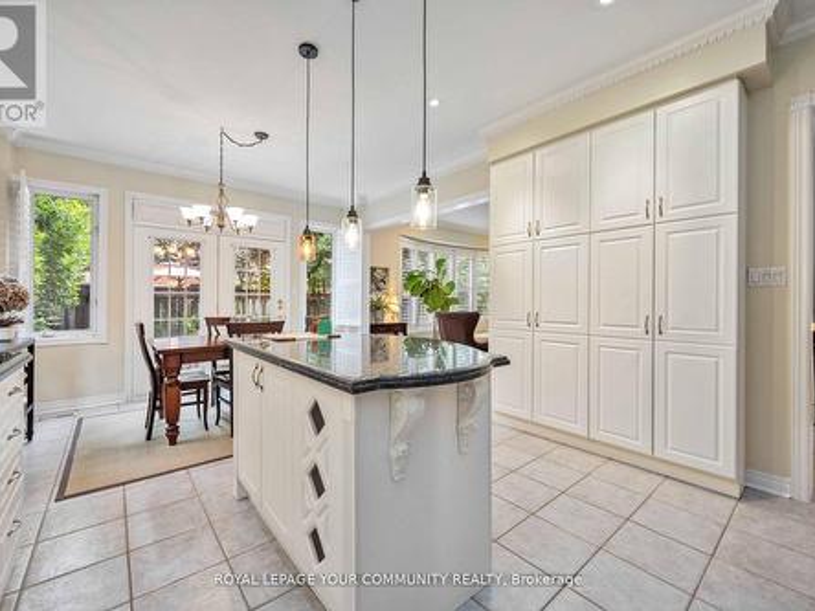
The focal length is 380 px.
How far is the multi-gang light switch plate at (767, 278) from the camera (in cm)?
241.6
